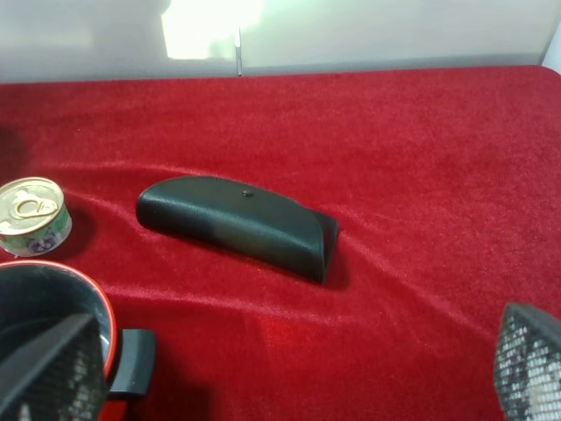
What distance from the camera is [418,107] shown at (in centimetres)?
62.4

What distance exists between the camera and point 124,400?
1.140 ft

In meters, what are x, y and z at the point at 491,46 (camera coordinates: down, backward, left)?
(-0.216, -0.702, -0.272)

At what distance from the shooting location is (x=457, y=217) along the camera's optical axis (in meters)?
0.509

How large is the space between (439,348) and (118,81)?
0.472m

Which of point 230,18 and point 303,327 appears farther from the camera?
point 230,18

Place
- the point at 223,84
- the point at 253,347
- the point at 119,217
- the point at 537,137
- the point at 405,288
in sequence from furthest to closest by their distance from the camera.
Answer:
the point at 223,84 → the point at 537,137 → the point at 119,217 → the point at 405,288 → the point at 253,347

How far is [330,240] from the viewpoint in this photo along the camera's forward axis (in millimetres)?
464

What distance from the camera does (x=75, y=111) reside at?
1.982 ft

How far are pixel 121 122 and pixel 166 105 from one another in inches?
2.15

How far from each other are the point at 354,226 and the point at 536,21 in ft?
1.328

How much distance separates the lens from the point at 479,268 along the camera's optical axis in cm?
47.0

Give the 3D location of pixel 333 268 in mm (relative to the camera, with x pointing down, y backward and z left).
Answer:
(50, -465, -45)

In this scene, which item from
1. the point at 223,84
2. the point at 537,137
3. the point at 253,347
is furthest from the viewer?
the point at 223,84

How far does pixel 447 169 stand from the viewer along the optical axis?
55.4cm

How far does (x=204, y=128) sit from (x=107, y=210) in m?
0.147

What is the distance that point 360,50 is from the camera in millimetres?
683

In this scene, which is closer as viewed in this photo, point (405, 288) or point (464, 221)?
point (405, 288)

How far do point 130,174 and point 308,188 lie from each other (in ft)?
0.587

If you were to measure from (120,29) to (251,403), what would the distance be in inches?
18.01

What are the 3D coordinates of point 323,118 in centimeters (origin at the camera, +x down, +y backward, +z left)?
(-10.6, -60.6, -4.6)

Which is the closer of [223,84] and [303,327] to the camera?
[303,327]

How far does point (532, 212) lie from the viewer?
1.696 feet
